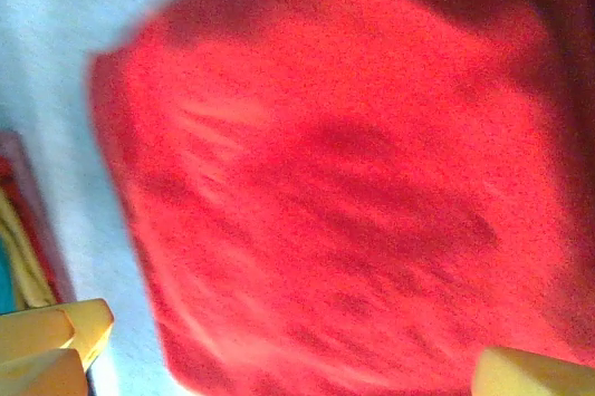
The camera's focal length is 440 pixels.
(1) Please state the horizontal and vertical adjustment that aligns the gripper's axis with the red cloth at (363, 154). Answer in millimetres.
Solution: right by 30 / up by 22
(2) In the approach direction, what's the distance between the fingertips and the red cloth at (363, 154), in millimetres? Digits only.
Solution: 76
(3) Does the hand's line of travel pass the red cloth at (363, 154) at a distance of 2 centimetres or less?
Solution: No.
